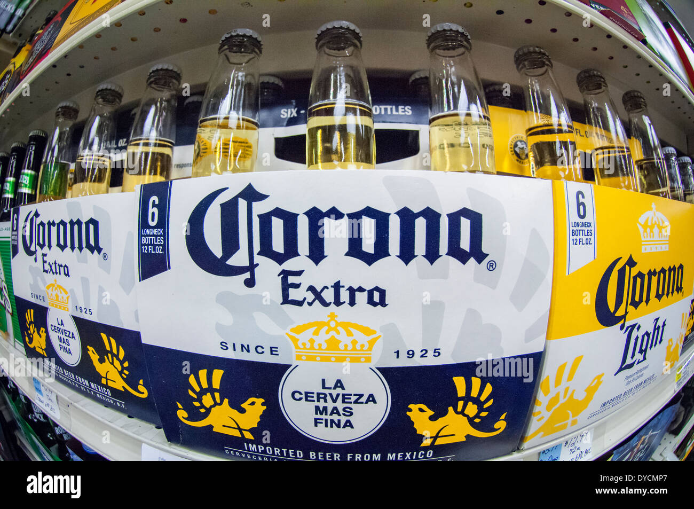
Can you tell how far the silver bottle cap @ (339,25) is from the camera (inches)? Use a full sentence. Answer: The distance between the lens and the silver bottle cap @ (339,25) is 9.1 inches.
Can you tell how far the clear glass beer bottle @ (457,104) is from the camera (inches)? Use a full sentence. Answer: The distance between the lens and the clear glass beer bottle @ (457,104) is 9.2 inches.
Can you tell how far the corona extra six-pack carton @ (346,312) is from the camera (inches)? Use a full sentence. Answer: The distance between the lens and the corona extra six-pack carton @ (346,312) is 7.8 inches.
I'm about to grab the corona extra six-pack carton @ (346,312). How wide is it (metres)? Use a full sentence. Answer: The corona extra six-pack carton @ (346,312) measures 0.156 metres across.
